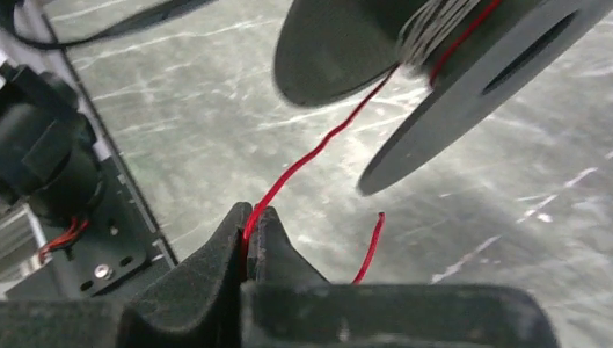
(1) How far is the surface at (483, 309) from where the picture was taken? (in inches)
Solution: approx. 1.3 in
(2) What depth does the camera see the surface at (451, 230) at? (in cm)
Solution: approx. 39.9 cm
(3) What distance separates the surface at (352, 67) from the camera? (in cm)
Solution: approx. 24.6 cm
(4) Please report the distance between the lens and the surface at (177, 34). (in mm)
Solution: approx. 525 mm
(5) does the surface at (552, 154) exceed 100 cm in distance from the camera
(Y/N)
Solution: N
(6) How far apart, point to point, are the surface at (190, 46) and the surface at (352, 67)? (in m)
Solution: approx. 0.314 m
